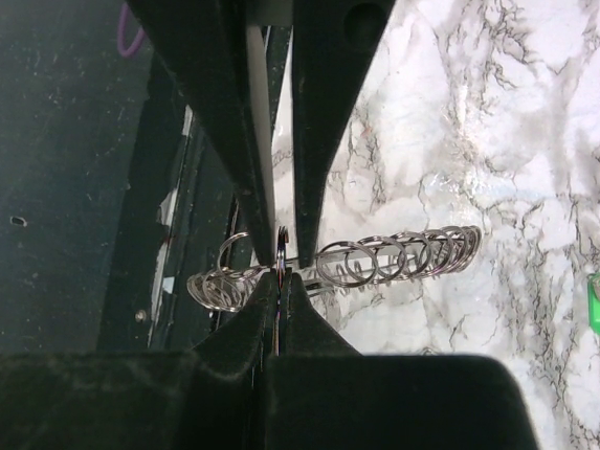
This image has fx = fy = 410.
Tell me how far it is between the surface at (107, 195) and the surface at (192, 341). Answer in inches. 7.3
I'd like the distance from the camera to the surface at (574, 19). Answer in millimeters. 360
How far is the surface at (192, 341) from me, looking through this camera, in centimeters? 39.9
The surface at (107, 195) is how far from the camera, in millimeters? 445
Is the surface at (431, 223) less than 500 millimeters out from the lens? yep
